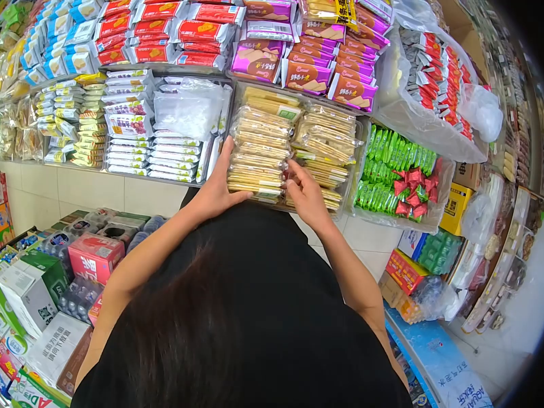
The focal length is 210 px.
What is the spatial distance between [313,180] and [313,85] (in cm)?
17.5

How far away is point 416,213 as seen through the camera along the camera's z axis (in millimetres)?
644

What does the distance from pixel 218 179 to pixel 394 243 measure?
1811 mm

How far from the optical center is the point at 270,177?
404 millimetres

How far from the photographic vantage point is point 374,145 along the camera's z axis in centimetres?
47.7

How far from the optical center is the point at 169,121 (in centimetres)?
35.9

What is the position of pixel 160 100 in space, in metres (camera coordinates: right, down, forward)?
(-0.202, -0.197, 0.315)

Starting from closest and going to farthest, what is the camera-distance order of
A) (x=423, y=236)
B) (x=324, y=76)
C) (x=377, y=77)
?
1. (x=324, y=76)
2. (x=377, y=77)
3. (x=423, y=236)

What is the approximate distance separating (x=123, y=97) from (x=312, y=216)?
456 mm

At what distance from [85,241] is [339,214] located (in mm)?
1124

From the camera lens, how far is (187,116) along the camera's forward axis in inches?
14.27

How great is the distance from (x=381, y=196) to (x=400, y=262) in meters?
1.32

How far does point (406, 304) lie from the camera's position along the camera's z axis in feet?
4.41

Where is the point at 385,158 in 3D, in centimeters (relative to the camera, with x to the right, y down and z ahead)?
(29.9, -11.8, 47.9)

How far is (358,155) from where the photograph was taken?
46.5 cm

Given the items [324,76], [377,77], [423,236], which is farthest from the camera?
[423,236]

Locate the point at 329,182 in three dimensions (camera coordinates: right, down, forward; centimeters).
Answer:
(13.7, -5.0, 47.9)

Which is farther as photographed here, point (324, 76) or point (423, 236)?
point (423, 236)

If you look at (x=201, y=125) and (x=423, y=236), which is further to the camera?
(x=423, y=236)

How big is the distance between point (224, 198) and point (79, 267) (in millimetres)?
979

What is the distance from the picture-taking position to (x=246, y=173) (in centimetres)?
39.5

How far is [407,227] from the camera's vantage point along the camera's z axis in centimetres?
55.8
